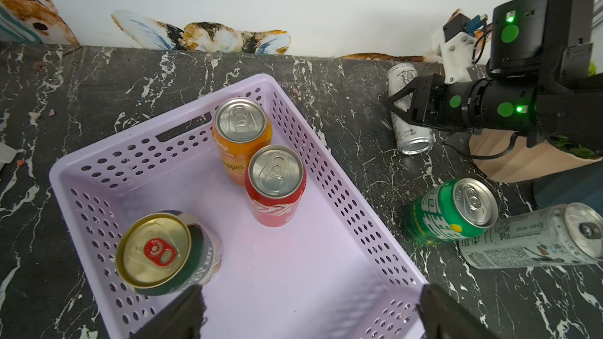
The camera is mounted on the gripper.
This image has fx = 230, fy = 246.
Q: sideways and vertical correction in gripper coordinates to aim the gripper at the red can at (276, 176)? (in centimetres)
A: left 3.9 / down 2.0
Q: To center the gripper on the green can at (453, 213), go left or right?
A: right
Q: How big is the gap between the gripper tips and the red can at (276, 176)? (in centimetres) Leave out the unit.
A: 14.2
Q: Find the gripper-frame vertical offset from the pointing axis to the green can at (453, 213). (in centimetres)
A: down 6.6
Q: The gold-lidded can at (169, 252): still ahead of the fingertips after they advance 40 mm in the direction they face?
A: yes
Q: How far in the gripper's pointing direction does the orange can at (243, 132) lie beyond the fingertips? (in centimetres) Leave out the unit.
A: 16.6
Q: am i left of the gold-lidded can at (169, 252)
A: no
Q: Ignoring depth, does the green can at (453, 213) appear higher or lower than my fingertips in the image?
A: higher
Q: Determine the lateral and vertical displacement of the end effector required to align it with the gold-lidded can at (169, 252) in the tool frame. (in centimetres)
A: left 11.9 / down 5.2
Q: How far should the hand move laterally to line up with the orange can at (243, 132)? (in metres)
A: left 0.076
